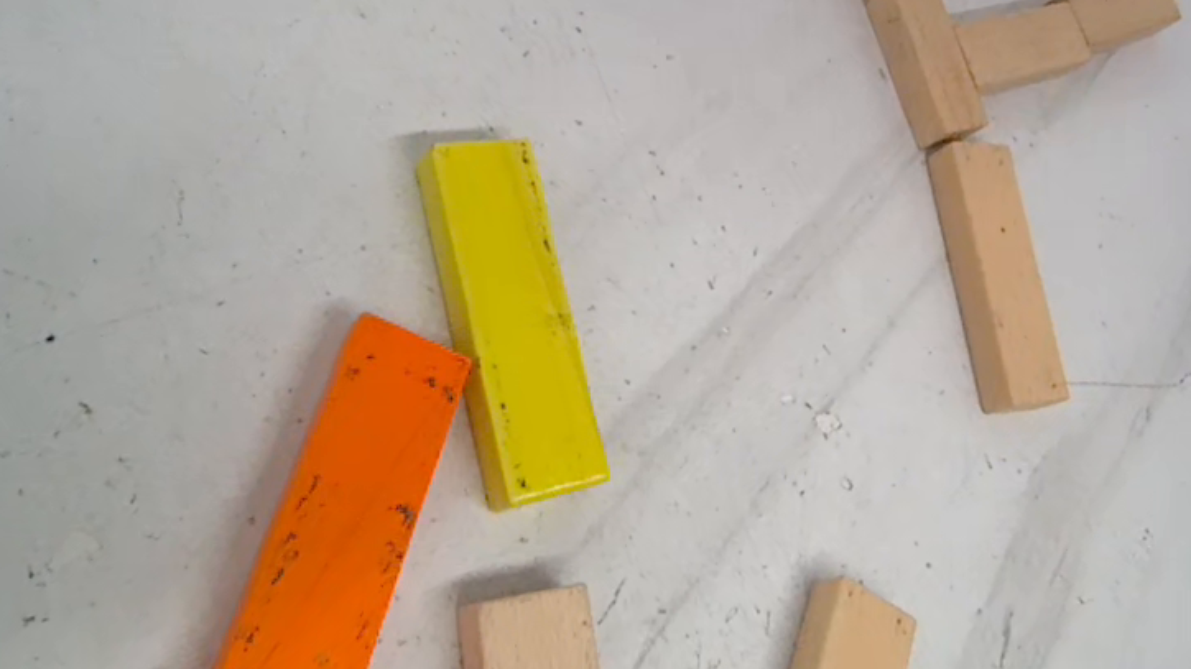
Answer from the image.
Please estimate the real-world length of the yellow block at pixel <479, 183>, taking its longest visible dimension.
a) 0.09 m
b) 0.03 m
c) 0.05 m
a) 0.09 m
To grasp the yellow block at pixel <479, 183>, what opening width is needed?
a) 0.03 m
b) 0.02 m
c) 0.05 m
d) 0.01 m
a) 0.03 m
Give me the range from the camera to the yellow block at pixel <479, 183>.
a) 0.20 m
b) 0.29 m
b) 0.29 m
